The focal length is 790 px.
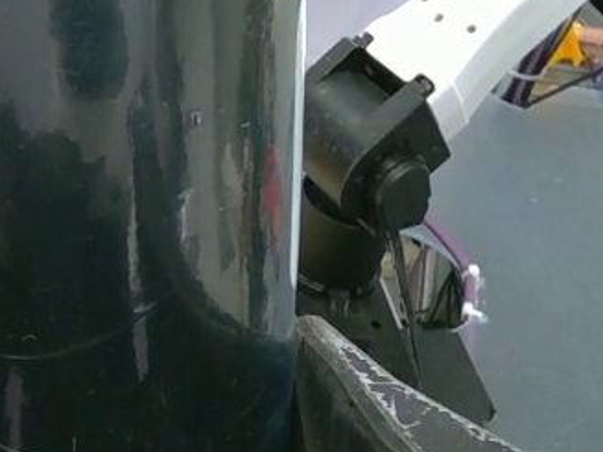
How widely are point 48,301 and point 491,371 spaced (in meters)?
0.44

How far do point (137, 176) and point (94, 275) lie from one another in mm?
13

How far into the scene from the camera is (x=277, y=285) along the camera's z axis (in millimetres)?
108

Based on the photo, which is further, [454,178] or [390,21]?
[454,178]

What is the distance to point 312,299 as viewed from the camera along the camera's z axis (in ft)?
1.61

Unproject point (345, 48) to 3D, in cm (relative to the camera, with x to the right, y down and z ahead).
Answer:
(2.2, -9.6, 43.7)

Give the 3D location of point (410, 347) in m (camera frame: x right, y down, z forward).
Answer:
(0.061, 0.072, 0.493)

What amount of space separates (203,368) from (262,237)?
0.02 meters

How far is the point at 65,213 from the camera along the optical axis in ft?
0.28

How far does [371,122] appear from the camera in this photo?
1.350ft

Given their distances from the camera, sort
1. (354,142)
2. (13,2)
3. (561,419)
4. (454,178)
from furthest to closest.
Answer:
(454,178)
(561,419)
(354,142)
(13,2)

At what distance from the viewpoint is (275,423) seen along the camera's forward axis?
0.375 ft

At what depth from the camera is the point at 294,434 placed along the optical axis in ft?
0.40

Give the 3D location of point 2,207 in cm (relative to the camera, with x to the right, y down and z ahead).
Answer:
(-3.4, -0.2, 8.5)

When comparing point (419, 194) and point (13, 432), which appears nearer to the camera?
point (13, 432)

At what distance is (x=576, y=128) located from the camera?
78.5 centimetres

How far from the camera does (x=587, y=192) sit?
70.1cm

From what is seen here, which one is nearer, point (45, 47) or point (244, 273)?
point (45, 47)

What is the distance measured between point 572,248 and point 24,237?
1.931 ft

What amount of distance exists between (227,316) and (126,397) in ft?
0.05

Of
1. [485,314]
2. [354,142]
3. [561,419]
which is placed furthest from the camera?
[485,314]

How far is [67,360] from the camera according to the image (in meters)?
0.09
